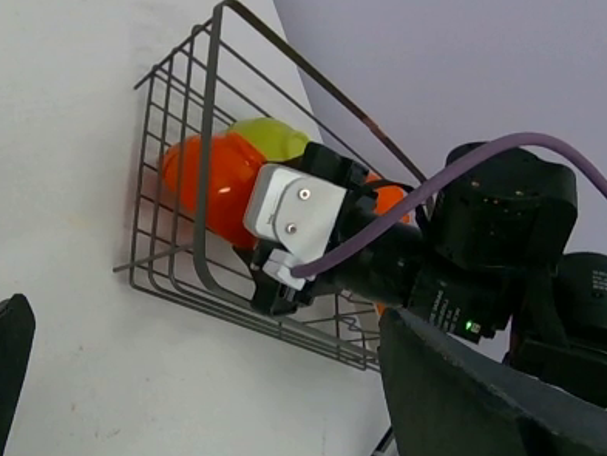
| excess range of the surface at column 491, row 200 relative to the surface at column 499, row 433 | 24.0 centimetres. |
| range offset the surface at column 209, row 438 behind the surface at column 457, row 279 | 13.5 centimetres. |
| the surface at column 243, row 343 → the surface at column 209, row 438 length | 9.9 centimetres. |
| distance camera to the surface at column 255, row 51 | 72.1 centimetres. |
| estimated 3D distance, the surface at column 257, row 153 to the surface at column 255, row 51 | 25.9 centimetres. |
